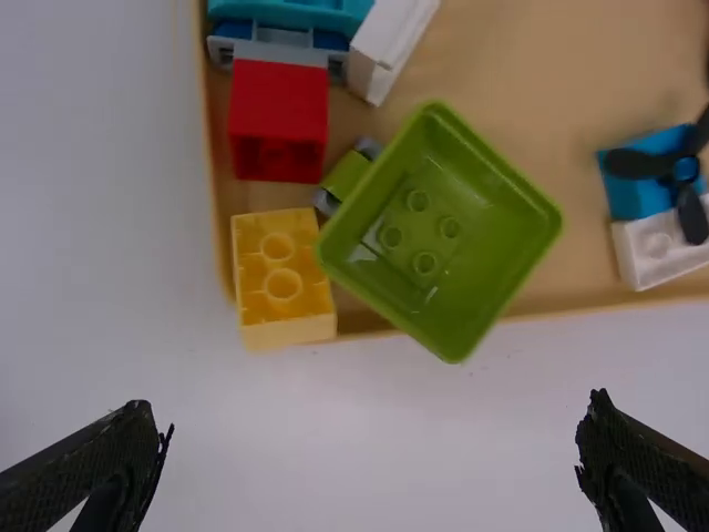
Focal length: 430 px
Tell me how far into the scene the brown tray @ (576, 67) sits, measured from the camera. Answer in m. ~0.190 m
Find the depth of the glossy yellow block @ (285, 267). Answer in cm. ~15.3 cm
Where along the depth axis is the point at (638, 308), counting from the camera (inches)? ~8.4 in
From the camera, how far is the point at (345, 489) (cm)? ~19.7 cm
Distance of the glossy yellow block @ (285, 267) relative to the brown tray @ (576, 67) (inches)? ~6.1 in
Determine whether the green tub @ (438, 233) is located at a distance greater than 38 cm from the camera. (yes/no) no
